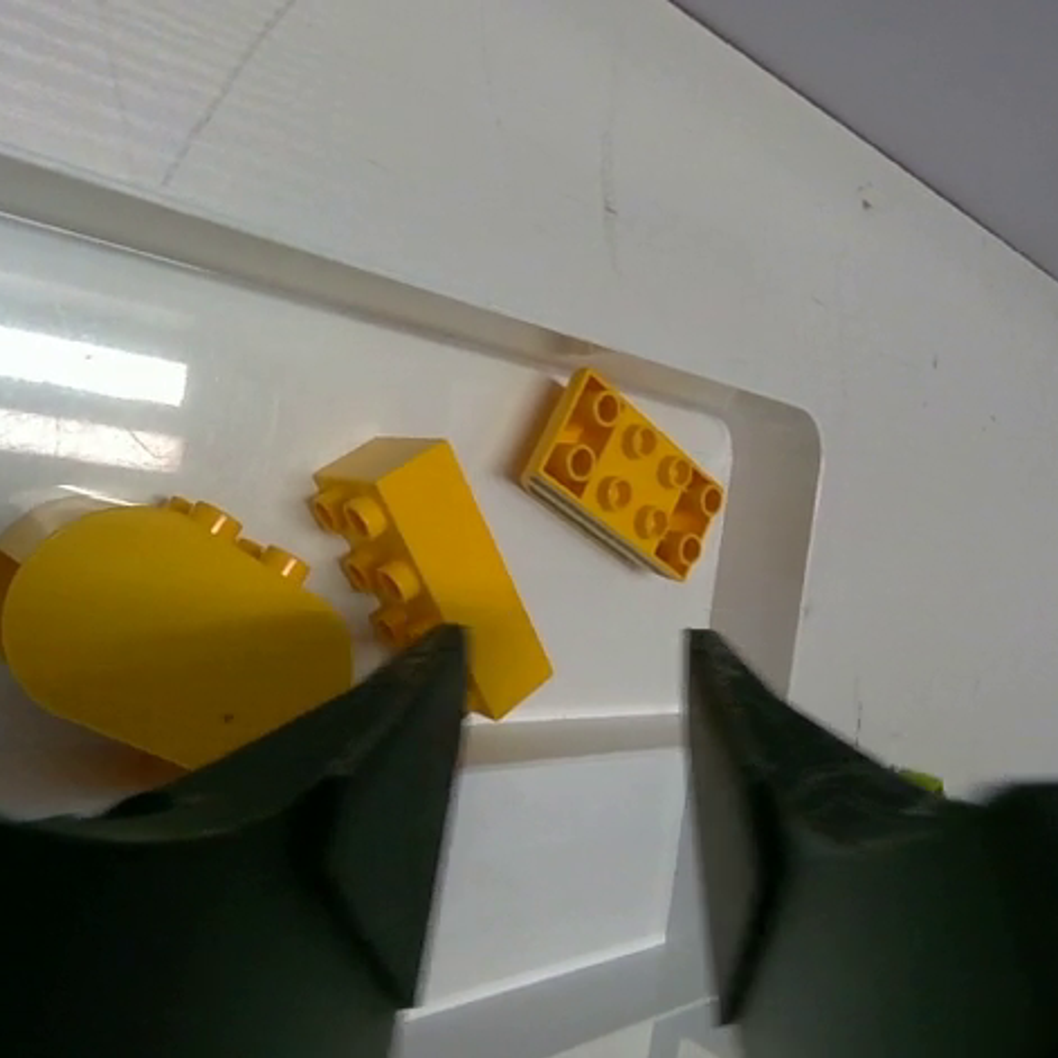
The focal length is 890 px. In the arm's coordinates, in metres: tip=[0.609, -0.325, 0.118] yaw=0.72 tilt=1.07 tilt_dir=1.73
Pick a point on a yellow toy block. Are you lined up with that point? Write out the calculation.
Yellow toy block: pixel (621, 472)
Going straight down, the gripper lands at: (344, 606)
Offset right in the picture: about 0.068 m
Offset up in the picture: about 0.032 m
Picture right, in the arm's axes = (cos(yaw), sin(yaw)) = (cos(0.72), sin(0.72)) = (0.752, 0.659)
Picture up, in the arm's axes = (-sin(yaw), cos(yaw)) = (-0.659, 0.752)
Move = offset right * picture right + offset up * picture up = 0.068 * (0.752, 0.659) + 0.032 * (-0.659, 0.752) = (0.030, 0.069) m
Goal = tip + move = (0.609, -0.325) + (0.030, 0.069) = (0.639, -0.256) m
Distance to move = sqrt(0.030^2 + 0.069^2) = 0.075 m
Lined up (within 0.02 m)? 0.075 >= 0.02, so no
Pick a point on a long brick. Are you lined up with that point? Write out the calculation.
Long brick: pixel (434, 573)
Going straight down, the gripper lands at: (344, 606)
Offset right in the picture: about 0.005 m
Offset up in the picture: about 0.009 m
Picture right, in the arm's axes = (cos(yaw), sin(yaw)) = (cos(0.72), sin(0.72)) = (0.752, 0.659)
Picture up, in the arm's axes = (-sin(yaw), cos(yaw)) = (-0.659, 0.752)
Move = offset right * picture right + offset up * picture up = 0.005 * (0.752, 0.659) + 0.009 * (-0.659, 0.752) = (-0.002, 0.010) m
Goal = tip + move = (0.609, -0.325) + (-0.002, 0.010) = (0.607, -0.315) m
Distance to move = sqrt((-0.002)^2 + 0.010^2) = 0.010 m
Lined up (within 0.02 m)? 0.010 < 0.02, so yes
